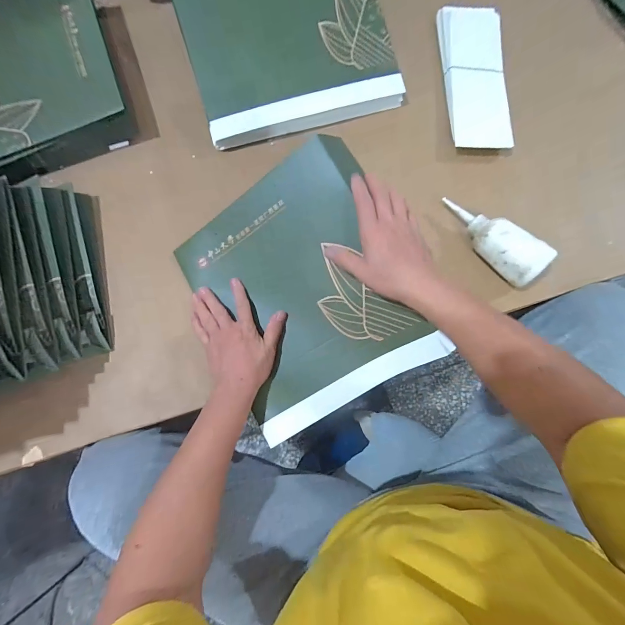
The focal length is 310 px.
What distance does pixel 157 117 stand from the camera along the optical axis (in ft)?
1.734

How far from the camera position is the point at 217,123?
0.499 m

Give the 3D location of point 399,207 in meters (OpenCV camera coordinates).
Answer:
(0.101, -0.122, 0.358)

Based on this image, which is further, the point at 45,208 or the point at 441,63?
the point at 441,63

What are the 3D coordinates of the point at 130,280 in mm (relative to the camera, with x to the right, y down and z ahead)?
(-278, -48, 473)

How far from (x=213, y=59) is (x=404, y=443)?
2.397 feet

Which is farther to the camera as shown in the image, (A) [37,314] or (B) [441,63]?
(B) [441,63]

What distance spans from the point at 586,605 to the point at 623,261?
19.22 inches

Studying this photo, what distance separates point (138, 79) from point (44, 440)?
0.598 meters

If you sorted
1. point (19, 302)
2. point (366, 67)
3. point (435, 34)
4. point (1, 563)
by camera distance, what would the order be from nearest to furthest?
point (19, 302), point (366, 67), point (435, 34), point (1, 563)

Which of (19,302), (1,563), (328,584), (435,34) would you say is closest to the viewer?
(328,584)

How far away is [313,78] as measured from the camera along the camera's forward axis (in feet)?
1.686

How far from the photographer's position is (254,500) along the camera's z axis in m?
0.398

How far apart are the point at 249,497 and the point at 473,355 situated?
1.058ft

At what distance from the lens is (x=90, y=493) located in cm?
35.6

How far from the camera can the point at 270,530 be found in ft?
1.262

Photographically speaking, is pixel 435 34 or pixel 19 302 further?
pixel 435 34

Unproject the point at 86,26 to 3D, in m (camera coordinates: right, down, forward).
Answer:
(-0.362, -0.457, 0.496)

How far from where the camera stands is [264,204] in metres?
0.427

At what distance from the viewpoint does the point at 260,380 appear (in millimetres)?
400

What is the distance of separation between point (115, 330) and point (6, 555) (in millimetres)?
993

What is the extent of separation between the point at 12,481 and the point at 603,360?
56.46 inches

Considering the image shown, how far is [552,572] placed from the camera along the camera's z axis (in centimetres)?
19.0
